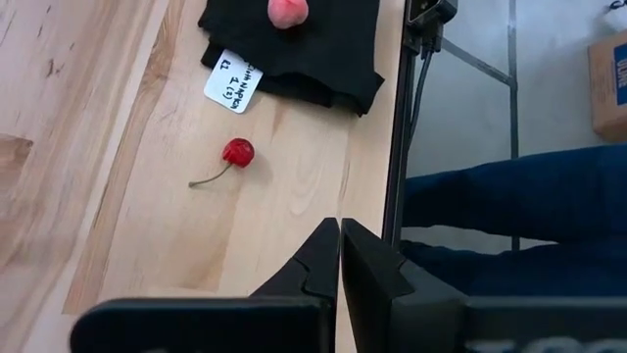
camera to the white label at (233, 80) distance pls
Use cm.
26.1

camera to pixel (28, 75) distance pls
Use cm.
20.4

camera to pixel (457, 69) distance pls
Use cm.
176.7

